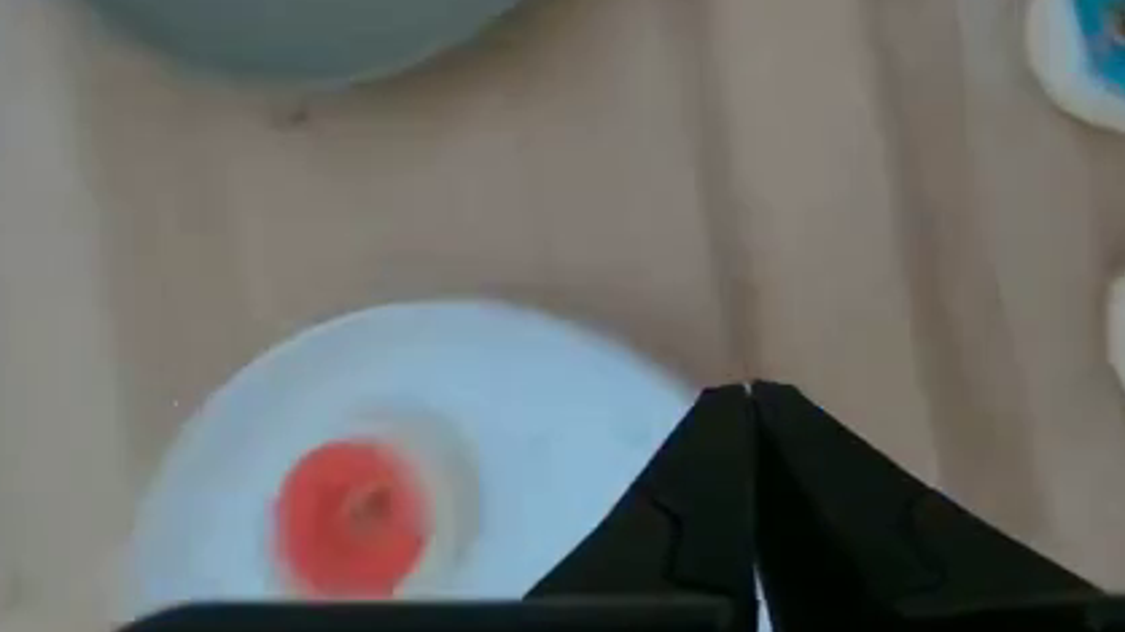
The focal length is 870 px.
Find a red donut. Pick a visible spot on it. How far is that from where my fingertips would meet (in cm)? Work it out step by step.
Where the fingertips would meet: pixel (739, 405), depth ≈ 11.0 cm
Red donut: pixel (351, 520), depth ≈ 23.5 cm
Ahead = object depth - fingertip depth = 23.5 - 11.0 = 12.5 cm
Right of the fingertips ≈ -9.3 cm
Down from the fingertips ≈ 5.3 cm
Total distance = √(ahead² + right² + down²) = √(12.5² + (-9.3)² + 5.3²) = 16.5 cm
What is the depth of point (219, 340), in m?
0.266
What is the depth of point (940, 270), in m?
0.227
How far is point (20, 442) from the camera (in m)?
0.281
